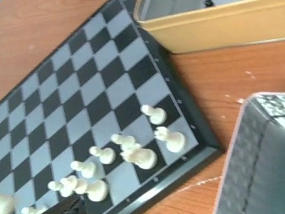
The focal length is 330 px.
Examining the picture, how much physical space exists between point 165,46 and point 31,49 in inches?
11.97

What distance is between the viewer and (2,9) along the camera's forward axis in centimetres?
72.9

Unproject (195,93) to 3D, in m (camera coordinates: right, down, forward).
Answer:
(0.051, -0.013, 0.316)

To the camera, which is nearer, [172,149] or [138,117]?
[172,149]

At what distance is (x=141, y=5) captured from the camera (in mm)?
336

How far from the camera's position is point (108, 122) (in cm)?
35.0

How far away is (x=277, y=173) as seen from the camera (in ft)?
0.763

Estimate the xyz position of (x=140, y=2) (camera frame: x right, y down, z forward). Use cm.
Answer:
(-0.1, -10.6, 33.6)

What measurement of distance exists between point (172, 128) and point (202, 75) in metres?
0.063

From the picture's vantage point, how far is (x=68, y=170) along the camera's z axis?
0.359 m

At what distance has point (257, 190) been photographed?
23.7cm

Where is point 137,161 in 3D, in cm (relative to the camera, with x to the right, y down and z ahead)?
(-0.4, 4.7, 28.5)

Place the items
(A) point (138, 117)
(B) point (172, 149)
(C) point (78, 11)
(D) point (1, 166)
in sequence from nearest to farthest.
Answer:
(B) point (172, 149) → (A) point (138, 117) → (D) point (1, 166) → (C) point (78, 11)

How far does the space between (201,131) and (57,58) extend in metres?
0.267

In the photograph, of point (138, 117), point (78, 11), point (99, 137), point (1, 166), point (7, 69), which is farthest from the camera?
point (7, 69)

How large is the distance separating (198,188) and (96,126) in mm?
136

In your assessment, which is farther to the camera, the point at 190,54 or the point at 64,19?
the point at 64,19

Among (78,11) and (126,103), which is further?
(78,11)

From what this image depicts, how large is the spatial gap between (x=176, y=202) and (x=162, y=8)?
0.206 m

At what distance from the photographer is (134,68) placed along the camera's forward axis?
1.184ft

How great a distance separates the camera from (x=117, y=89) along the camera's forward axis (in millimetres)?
364

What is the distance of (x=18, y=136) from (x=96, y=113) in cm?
13.8

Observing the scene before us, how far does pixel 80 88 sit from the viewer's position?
40.6 cm
